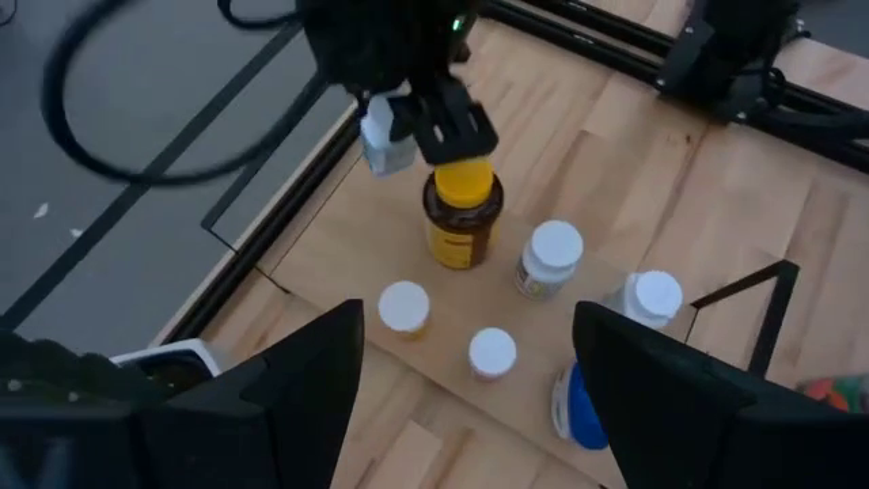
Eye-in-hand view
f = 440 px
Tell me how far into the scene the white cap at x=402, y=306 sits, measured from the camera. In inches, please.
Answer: 15.2
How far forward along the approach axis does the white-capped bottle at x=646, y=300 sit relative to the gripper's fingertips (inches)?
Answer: 9.1
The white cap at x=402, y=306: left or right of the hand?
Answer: left
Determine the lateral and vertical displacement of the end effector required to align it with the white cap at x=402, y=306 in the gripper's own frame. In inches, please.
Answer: 1.6 to the left, then 4.9 down
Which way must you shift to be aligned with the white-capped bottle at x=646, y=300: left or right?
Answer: right
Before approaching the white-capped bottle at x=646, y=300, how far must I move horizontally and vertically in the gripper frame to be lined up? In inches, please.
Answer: 6.4 to the right, then 4.3 down
